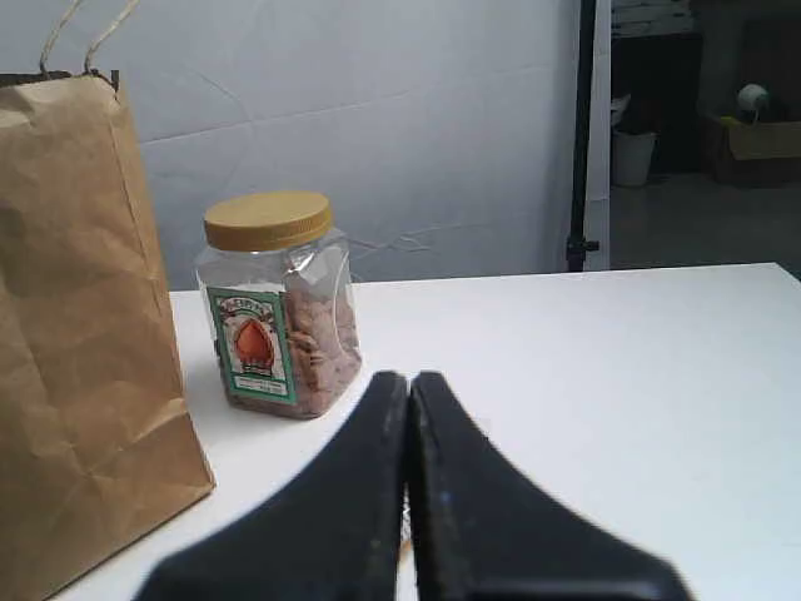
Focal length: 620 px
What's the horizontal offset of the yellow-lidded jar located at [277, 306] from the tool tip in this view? 9 centimeters to the left
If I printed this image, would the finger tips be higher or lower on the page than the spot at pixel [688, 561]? higher
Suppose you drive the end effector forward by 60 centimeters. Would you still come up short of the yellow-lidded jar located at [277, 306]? no
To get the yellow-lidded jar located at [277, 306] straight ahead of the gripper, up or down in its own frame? down
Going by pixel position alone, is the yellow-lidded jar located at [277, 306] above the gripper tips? yes
